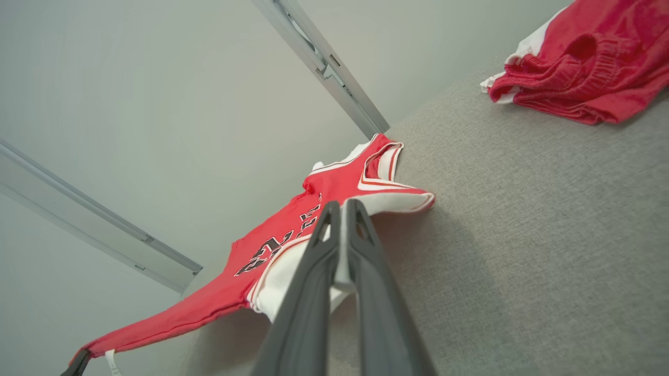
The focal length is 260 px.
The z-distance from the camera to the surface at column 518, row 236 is 181 mm.
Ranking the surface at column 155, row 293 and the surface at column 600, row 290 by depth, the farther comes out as the surface at column 155, row 293.
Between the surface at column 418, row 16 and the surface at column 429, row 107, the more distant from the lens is the surface at column 418, row 16.
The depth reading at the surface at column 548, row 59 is 252 mm.
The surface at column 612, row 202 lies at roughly 155 mm from the camera.
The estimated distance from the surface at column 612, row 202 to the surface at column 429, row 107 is 295 mm.
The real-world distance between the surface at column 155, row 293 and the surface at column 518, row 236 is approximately 1239 mm.
